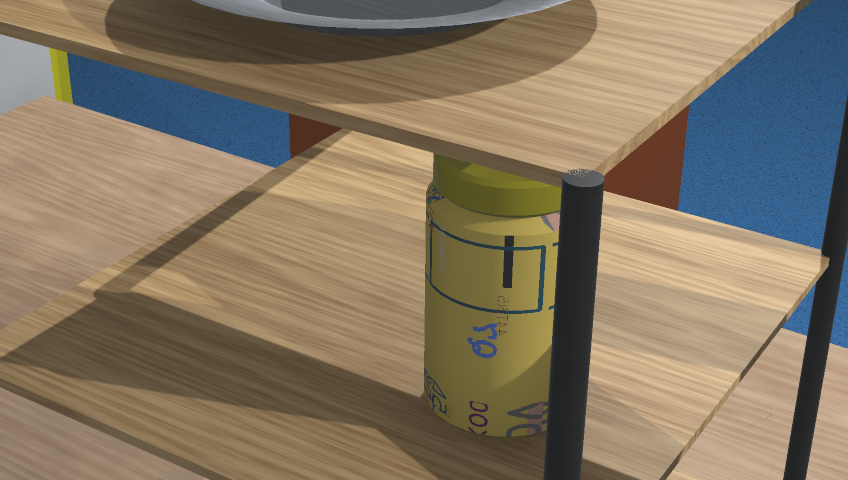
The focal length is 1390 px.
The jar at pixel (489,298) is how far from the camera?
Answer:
52.5 centimetres
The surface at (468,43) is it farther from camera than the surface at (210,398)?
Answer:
No
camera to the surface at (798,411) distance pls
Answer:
74.6 centimetres
